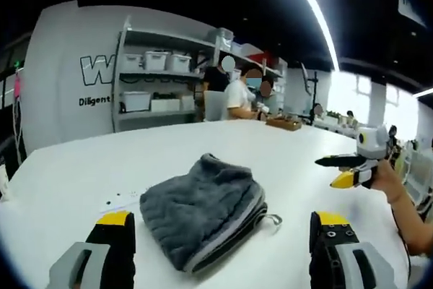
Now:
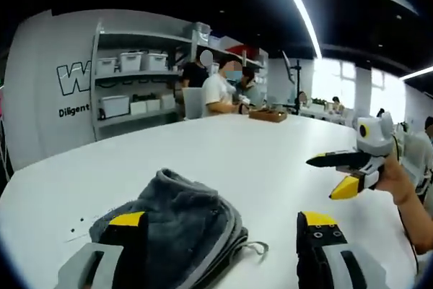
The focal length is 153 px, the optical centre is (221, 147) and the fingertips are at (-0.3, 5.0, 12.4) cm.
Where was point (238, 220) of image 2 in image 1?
[263, 194]
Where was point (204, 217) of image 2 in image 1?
[241, 186]
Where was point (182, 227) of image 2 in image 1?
[223, 194]
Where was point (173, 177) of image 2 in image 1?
[215, 160]
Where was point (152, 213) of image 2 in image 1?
[200, 183]
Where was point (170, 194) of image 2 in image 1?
[213, 172]
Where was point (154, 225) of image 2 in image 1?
[201, 191]
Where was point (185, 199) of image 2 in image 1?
[226, 174]
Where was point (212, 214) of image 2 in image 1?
[247, 185]
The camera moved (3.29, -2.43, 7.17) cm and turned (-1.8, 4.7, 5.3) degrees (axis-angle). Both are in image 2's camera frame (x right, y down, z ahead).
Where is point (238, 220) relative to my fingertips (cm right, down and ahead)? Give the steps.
Same point in image 1: (263, 194)
Lens distortion: too large to triangulate
Estimated depth ≈ 16.5 cm
Right of the camera ≈ 2.0 cm
Down from the camera ≈ 8.6 cm
Offset = (right, down, depth) - fingertips = (2.0, 8.6, 16.5) - (-0.3, 5.0, 12.4) = (2.3, 3.6, 4.1) cm
Between the fingers? no
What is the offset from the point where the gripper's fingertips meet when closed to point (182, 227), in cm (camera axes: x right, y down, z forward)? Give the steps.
Same point in image 1: (223, 194)
Lens distortion: too large to triangulate
Estimated depth ≈ 13.6 cm
Right of the camera ≈ -4.0 cm
Down from the camera ≈ 8.1 cm
Offset = (right, down, depth) - fingertips = (-4.0, 8.1, 13.6) - (-0.3, 5.0, 12.4) = (-3.7, 3.1, 1.2) cm
Between the fingers? no
